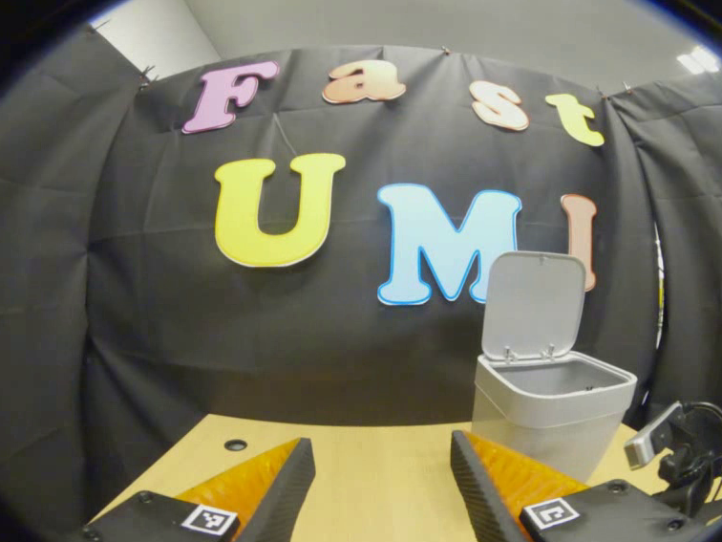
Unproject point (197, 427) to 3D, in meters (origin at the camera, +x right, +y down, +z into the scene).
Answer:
(-0.453, 0.459, 0.635)

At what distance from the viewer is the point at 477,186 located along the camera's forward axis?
0.776 metres

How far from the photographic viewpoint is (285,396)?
2.359 feet

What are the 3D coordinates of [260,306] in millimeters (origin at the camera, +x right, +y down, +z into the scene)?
(-256, 96, 739)

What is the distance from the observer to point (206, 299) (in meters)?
0.738

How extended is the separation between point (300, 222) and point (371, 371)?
46.2cm

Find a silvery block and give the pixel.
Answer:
(652, 435)

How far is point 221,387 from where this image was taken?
0.718 meters

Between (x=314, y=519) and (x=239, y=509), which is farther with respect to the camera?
(x=314, y=519)

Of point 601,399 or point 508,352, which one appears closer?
point 601,399

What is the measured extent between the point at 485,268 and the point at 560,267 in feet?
0.913

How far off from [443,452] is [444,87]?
119.7 centimetres

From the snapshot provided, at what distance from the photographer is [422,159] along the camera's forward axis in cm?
78.1

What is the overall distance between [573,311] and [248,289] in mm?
738

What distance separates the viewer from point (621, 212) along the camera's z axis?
786 millimetres

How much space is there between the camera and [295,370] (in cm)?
72.5

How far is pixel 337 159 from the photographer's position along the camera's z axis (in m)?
0.774

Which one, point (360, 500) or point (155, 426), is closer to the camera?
point (360, 500)
